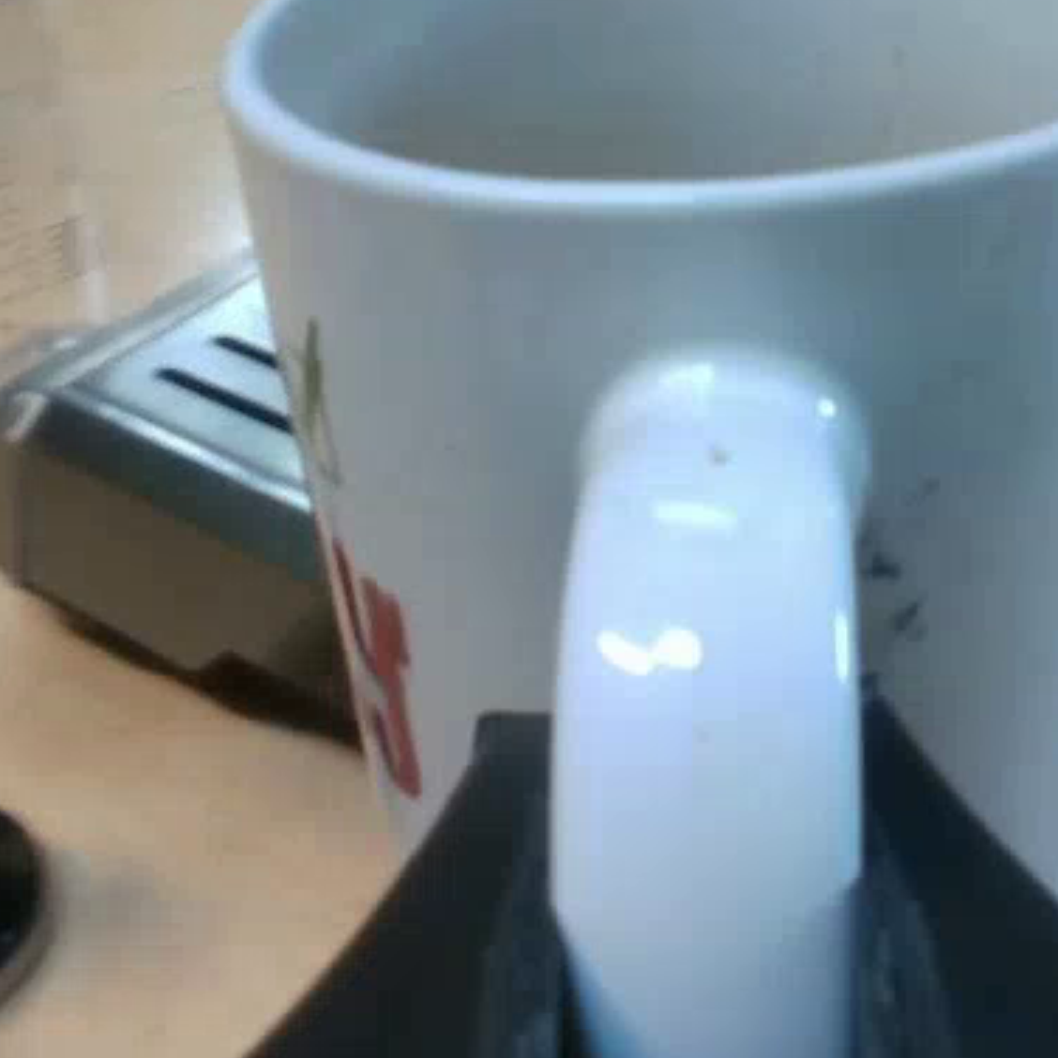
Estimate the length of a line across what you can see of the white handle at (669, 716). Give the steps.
Actual span ≈ 1.6 cm
Opposite edges: (556, 715), (857, 720)
Apparent span = √((857 − 556)² + (720 − 715)²) = 301 px
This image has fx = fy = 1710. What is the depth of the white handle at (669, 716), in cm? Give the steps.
Depth = focal length × actual span / apparent span = 1710 × 1.6 / 301 = 9.1 cm
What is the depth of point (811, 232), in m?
0.117
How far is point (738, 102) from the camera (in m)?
0.181
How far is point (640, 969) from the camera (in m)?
0.086
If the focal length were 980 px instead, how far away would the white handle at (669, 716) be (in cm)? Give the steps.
Depth = focal length × actual span / apparent span = 980 × 1.6 / 301 = 5.2 cm
